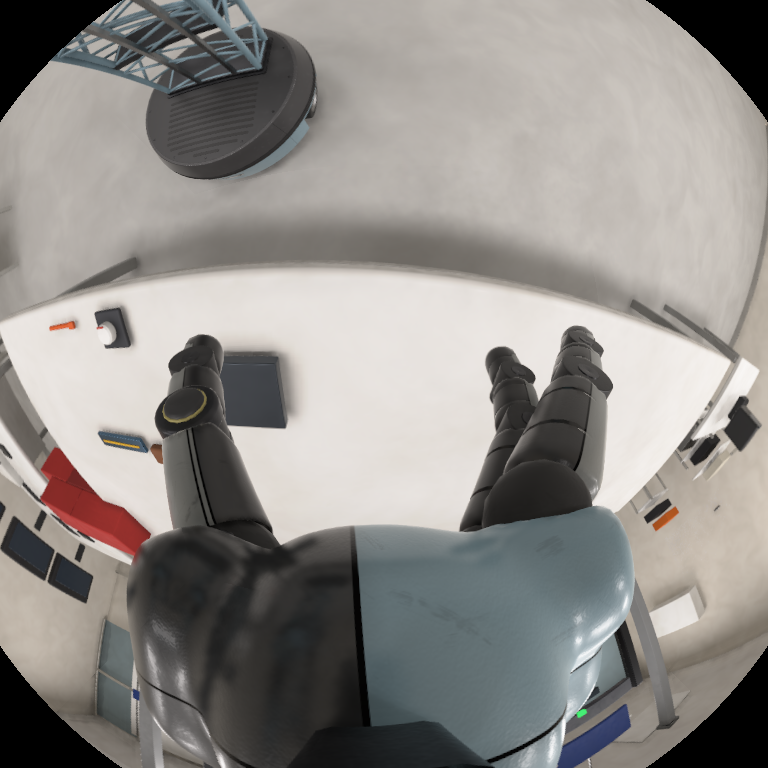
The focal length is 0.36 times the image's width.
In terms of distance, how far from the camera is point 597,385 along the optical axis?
76 mm

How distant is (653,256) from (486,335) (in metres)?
1.81

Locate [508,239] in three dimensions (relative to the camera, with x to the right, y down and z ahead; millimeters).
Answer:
(553, -642, 1047)

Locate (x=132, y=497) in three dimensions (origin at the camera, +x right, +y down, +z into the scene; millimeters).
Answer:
(-960, 433, 699)

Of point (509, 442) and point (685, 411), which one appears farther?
point (685, 411)

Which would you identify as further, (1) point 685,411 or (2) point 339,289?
(1) point 685,411

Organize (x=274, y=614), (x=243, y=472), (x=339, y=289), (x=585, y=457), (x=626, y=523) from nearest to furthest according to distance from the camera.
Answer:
1. (x=274, y=614)
2. (x=585, y=457)
3. (x=243, y=472)
4. (x=339, y=289)
5. (x=626, y=523)

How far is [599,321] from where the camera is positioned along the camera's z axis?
1.449 feet

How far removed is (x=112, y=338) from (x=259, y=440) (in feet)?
1.21

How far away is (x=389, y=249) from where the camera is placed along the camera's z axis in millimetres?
1056

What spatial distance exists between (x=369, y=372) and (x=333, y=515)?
1.688ft

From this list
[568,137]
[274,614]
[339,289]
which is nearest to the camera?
[274,614]

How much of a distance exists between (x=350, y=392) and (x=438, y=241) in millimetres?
872

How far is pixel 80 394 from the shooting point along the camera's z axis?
418mm

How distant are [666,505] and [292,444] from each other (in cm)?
440.0

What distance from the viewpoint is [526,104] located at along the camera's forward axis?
0.65 meters

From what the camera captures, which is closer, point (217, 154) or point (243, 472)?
point (243, 472)

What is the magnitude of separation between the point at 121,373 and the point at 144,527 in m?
1.03

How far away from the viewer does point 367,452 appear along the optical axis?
0.59 metres

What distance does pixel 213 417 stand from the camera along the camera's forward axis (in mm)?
89

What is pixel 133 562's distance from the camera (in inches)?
1.18

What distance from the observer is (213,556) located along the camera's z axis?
0.03 m

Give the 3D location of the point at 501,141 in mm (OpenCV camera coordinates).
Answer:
(484, -1000, 775)
